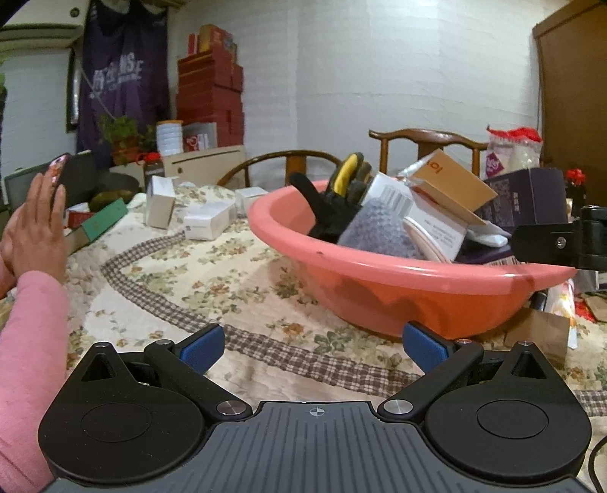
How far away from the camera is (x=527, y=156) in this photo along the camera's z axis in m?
0.47

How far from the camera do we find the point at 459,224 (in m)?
0.26

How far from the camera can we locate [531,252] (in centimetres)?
10.7

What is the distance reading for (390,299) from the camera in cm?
18.2

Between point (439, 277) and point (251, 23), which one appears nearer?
point (439, 277)

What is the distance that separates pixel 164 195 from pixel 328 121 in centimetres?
124.9

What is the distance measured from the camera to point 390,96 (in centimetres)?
129.7

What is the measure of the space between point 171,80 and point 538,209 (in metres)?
2.08

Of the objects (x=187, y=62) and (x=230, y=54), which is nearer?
(x=187, y=62)

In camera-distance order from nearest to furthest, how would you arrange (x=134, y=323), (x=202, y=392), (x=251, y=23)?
(x=202, y=392) → (x=134, y=323) → (x=251, y=23)

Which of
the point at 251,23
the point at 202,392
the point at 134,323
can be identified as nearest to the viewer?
the point at 202,392

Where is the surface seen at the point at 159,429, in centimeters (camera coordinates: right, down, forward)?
(-3.4, 3.8, 4.6)

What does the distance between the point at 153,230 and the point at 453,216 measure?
1.551 feet

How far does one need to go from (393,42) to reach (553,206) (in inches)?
58.38

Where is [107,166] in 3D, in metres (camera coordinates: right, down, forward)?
(-1.016, -0.433, 1.077)

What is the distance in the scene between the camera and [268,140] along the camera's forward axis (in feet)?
5.28

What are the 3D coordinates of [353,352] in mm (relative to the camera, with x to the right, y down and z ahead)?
(33, 83, 228)

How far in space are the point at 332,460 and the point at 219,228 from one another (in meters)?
0.50

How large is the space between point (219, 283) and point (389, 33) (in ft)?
5.12

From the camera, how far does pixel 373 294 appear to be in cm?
18.7

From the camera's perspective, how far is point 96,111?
1094 millimetres

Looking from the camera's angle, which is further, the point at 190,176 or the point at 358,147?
the point at 358,147

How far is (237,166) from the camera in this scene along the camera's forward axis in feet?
4.72
